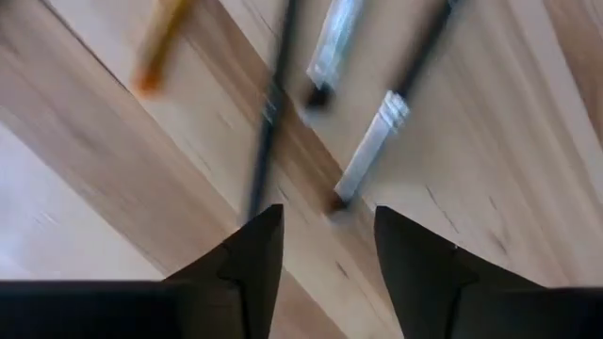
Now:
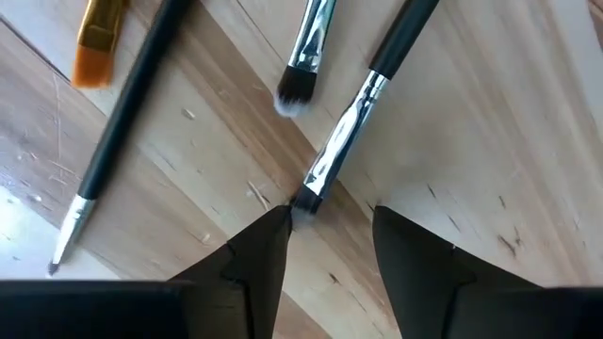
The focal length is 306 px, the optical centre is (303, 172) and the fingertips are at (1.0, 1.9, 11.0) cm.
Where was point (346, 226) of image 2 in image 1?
[357, 226]
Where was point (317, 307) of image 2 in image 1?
[331, 302]
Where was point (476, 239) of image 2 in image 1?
[470, 236]
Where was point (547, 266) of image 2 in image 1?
[535, 263]
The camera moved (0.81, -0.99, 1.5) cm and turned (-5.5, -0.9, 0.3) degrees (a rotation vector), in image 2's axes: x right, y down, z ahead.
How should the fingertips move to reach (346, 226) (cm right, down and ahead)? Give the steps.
Match in image 1: (357, 226)
Lens distortion: small
Without the rotation = (357, 226) rotated by (5.5, 0.9, -0.3) degrees = (361, 196)
Shift in y = 196 - 226 = -30 px
Pixels from centre = 196 - 172 = 24 px
Depth = (focal length · move down - pixels from centre · move ahead) / shift = (306 · (-0.99) - 24 · 1.5) / (-30) = (-302.94 - 36) / (-30) = -338.94 / (-30) = 11.3 cm
Right of the camera = (x - centre x) · depth / focal length = (346 - 303) · 11.3 / 306 = 1.6 cm
Down from the camera = (y - centre y) · depth / focal length = (226 - 172) · 11.3 / 306 = 2.0 cm
From the fingertips = (right, down, depth) - fingertips = (1.6, 2.0, 11.3) - (1.0, 1.9, 11.0) = (0.6, 0.1, 0.3) cm
Between the fingers? yes
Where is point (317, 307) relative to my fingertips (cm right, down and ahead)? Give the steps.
Match in image 1: (331, 302)
Lens distortion: small
Without the rotation = (331, 302) rotated by (5.5, 0.9, -0.3) degrees = (335, 269)
Shift in y = 269 - 307 = -38 px
Pixels from centre = 269 - 172 = 97 px
Depth = (focal length · move down - pixels from centre · move ahead) / shift = (306 · (-0.99) - 97 · 1.5) / (-38) = (-302.94 - 145.5) / (-38) = -448.44 / (-38) = 11.8 cm
Right of the camera = (x - centre x) · depth / focal length = (317 - 303) · 11.8 / 306 = 0.5 cm
Down from the camera = (y - centre y) · depth / focal length = (307 - 172) · 11.8 / 306 = 5.2 cm
From the fingertips = (right, down, depth) - fingertips = (0.5, 5.2, 11.8) - (1.0, 1.9, 11.0) = (-0.5, 3.3, 0.8) cm
Between the fingers? no
